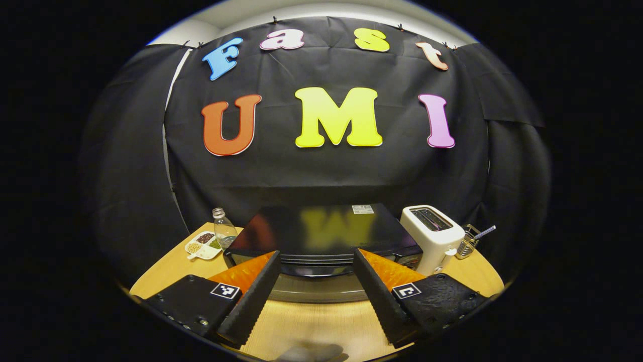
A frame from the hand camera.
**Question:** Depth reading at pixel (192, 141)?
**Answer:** 55.1cm.

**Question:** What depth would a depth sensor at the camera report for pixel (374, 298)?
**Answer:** 7.4cm.

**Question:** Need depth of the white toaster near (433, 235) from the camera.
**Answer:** 26.0cm.

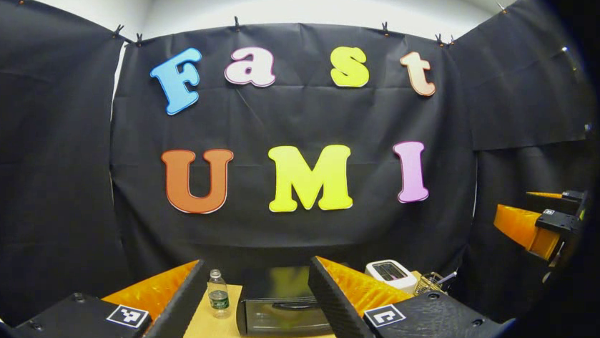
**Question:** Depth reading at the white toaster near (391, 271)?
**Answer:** 60.4cm.

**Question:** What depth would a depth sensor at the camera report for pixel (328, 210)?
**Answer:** 89.0cm.

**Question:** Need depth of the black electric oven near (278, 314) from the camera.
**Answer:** 43.9cm.

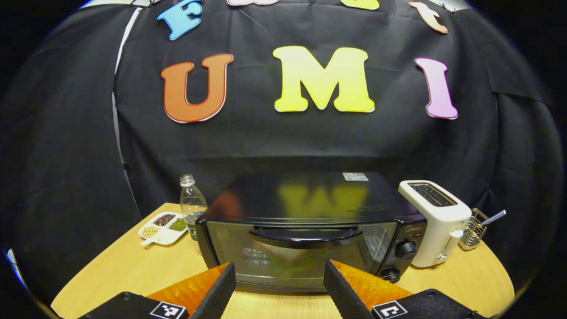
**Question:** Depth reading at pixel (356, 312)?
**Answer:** 6.3cm.

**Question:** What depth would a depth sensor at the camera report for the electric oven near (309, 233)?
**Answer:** 20.4cm.

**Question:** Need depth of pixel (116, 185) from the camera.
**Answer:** 60.2cm.

